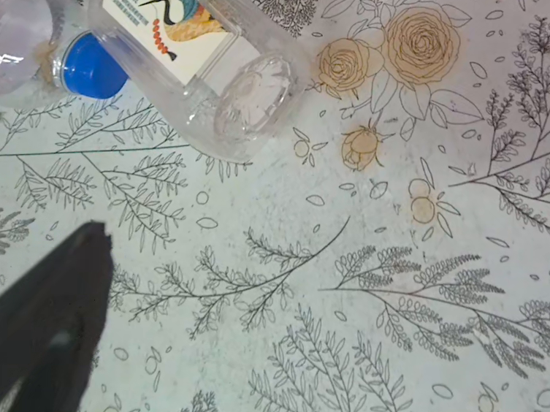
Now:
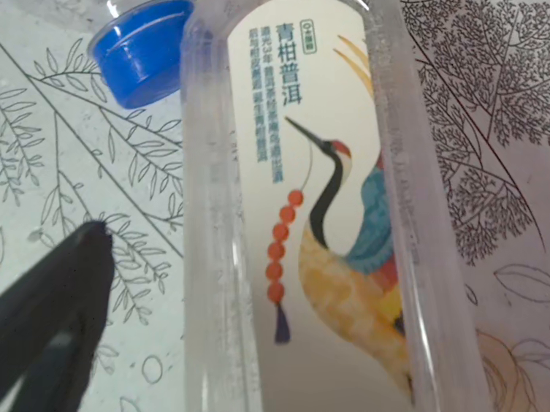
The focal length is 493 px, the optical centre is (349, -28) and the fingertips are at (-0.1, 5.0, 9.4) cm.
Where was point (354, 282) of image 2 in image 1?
[189, 22]
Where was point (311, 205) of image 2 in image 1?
[162, 19]
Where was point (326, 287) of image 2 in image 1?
[180, 32]
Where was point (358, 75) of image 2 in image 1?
out of view
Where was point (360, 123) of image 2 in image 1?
out of view
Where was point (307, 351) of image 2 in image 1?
[184, 52]
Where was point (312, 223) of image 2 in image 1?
[166, 22]
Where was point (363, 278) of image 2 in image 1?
[192, 18]
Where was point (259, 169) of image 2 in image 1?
[138, 27]
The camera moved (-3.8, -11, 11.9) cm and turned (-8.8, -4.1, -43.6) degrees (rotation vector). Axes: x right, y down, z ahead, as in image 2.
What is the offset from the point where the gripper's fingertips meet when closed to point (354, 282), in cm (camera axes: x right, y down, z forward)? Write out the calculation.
Same point in image 1: (189, 22)
Lens distortion: small
With the camera's turn undone = (189, 22) rotated by (8.8, 4.1, 43.6) degrees = (259, -158)
Disparity in y = -158 - 282 = -440 px
Pixels from centre = -158 - (-28) = -130 px
Depth = (focal length * move down - pixels from centre * move ahead) / disparity = (493 * (-11) - (-130) * 11.9) / (-440) = (-5423 - (-1547)) / (-440) = -3876 / (-440) = 8.8 cm
Right of the camera ≈ 0.1 cm
Down from the camera ≈ 5.2 cm
Offset = (right, down, depth) - fingertips = (0.1, 5.2, 8.8) - (-0.1, 5.0, 9.4) = (0.2, 0.2, -0.6) cm
Between the fingers? yes
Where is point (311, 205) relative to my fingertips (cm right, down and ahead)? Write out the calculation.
Same point in image 1: (162, 19)
Lens distortion: small
With the camera's turn undone = (162, 19) rotated by (8.8, 4.1, 43.6) degrees = (242, -178)
Disparity in y = -178 - 205 = -383 px
Pixels from centre = -178 - (-28) = -150 px
Depth = (focal length * move down - pixels from centre * move ahead) / disparity = (493 * (-11) - (-150) * 11.9) / (-383) = (-5423 - (-1785)) / (-383) = -3638 / (-383) = 9.5 cm
Right of the camera ≈ -0.7 cm
Down from the camera ≈ 4.2 cm
Offset = (right, down, depth) - fingertips = (-0.7, 4.2, 9.5) - (-0.1, 5.0, 9.4) = (-0.6, -0.8, 0.1) cm
Between the fingers? yes
